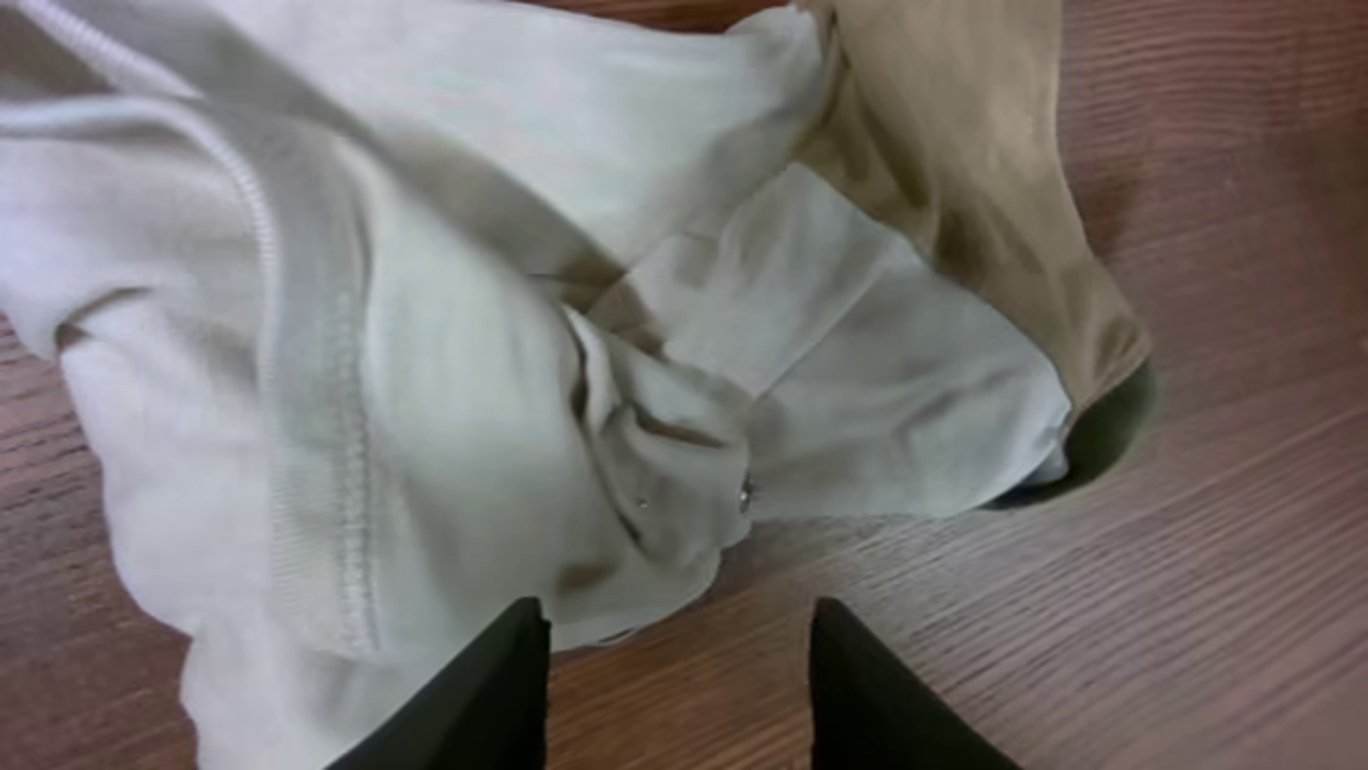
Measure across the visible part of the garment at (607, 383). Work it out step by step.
Physical size ~ 23.8 cm
Opposite edges: (69, 383), (1116, 383)
Size in pixels = 1116 - 69 = 1047 px
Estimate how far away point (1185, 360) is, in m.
0.243
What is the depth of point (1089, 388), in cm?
19.3
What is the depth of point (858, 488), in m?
0.175
